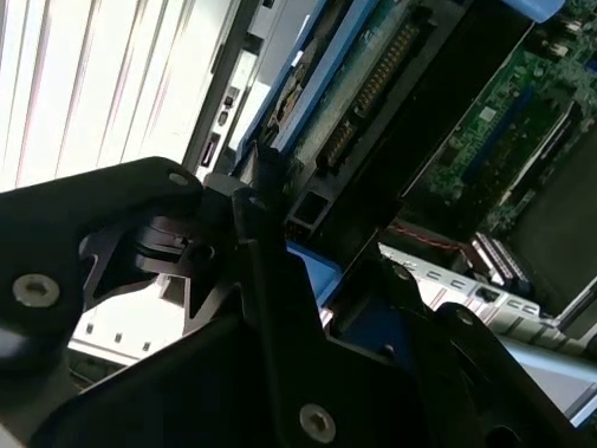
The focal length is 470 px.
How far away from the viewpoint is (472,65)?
0.109 m

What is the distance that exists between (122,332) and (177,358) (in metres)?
0.610

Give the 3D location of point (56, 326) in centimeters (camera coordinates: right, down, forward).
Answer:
(-3.3, 1.4, 6.3)

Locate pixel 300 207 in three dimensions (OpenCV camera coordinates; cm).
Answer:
(0.1, -0.4, 12.6)

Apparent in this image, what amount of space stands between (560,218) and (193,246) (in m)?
0.447

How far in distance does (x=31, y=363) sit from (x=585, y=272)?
435 mm

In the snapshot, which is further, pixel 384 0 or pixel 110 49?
pixel 110 49

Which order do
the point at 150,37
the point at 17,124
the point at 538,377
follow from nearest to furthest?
1. the point at 150,37
2. the point at 17,124
3. the point at 538,377

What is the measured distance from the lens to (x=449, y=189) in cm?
50.8

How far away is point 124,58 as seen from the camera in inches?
17.62

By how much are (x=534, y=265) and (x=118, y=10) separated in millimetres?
466

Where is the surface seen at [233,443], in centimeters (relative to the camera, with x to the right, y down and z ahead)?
(-0.9, 3.0, 6.4)

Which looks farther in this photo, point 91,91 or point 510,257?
point 510,257

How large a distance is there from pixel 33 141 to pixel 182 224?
1.527 feet

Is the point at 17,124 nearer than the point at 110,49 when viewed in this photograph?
No

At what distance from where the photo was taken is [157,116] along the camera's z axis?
477 millimetres

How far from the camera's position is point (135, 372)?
0.218 feet

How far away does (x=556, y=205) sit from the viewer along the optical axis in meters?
0.478

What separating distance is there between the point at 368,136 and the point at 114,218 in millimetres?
64

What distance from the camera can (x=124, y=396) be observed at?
6.2 cm

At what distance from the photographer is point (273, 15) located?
278 mm

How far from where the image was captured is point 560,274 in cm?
42.6

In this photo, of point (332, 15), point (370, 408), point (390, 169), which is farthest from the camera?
point (332, 15)
